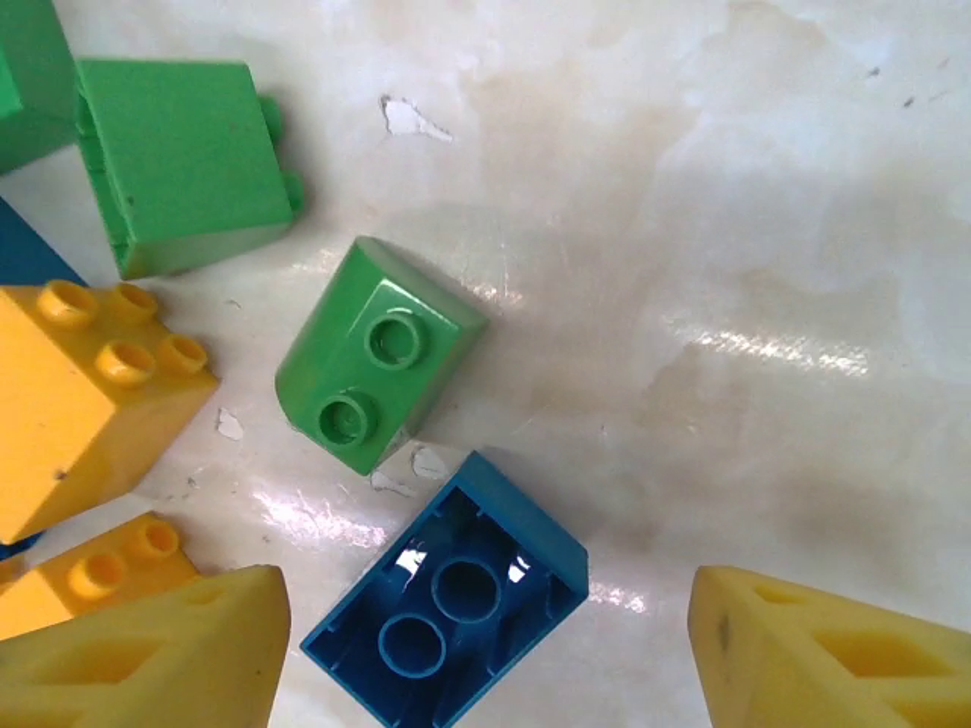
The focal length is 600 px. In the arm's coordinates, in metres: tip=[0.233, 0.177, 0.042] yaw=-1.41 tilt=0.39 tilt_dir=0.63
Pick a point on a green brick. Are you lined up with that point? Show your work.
Green brick: pixel (193, 193)
Spot straight below the gripper: (504, 556)
Gap right in the picture ≈ -0.054 m
Gap up in the picture ≈ 0.066 m
Picture right, in the arm's axes = (cos(yaw), sin(yaw)) = (cos(-1.41), sin(-1.41)) = (0.160, -0.987)
Picture up, in the arm's axes = (-sin(yaw), cos(yaw)) = (0.987, 0.160)
Move = gap right × picture right + gap up × picture up = -0.054 × (0.160, -0.987) + 0.066 × (0.987, 0.160) = (0.057, 0.064) m
New position = tip + move = (0.233, 0.177) + (0.057, 0.064) = (0.290, 0.241) m
Distance to move = √(0.057² + 0.064²) = 0.086 m
Lined up (within 0.02 m)? 0.086 ≥ 0.02, so no
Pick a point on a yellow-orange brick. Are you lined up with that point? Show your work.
Yellow-orange brick: pixel (102, 385)
Spot straight below the gripper: (504, 556)
Gap right in the picture ≈ -0.071 m
Gap up in the picture ≈ 0.032 m
Picture right, in the arm's axes = (cos(yaw), sin(yaw)) = (cos(-1.41), sin(-1.41)) = (0.160, -0.987)
Picture up, in the arm's axes = (-sin(yaw), cos(yaw)) = (0.987, 0.160)
Move = gap right × picture right + gap up × picture up = -0.071 × (0.160, -0.987) + 0.032 × (0.987, 0.160) = (0.020, 0.075) m
New position = tip + move = (0.233, 0.177) + (0.020, 0.075) = (0.253, 0.252) m
Distance to move = √(0.020² + 0.075²) = 0.078 m
Lined up (within 0.02 m)? 0.078 ≥ 0.02, so no
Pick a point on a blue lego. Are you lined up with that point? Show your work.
Blue lego: pixel (483, 575)
Spot straight below the gripper: (504, 556)
Gap right in the picture ≈ -0.005 m
Gap up in the picture ≈ -0.007 m
Picture right, in the arm's axes = (cos(yaw), sin(yaw)) = (cos(-1.41), sin(-1.41)) = (0.160, -0.987)
Picture up, in the arm's axes = (-sin(yaw), cos(yaw)) = (0.987, 0.160)
Move = gap right × picture right + gap up × picture up = -0.005 × (0.160, -0.987) + (-0.007) × (0.987, 0.160) = (-0.008, 0.004) m
New position = tip + move = (0.233, 0.177) + (-0.008, 0.004) = (0.225, 0.181) m
Distance to move = √((-0.008)² + 0.004²) = 0.009 m
Lined up (within 0.02 m)? 0.009 < 0.02, so yes
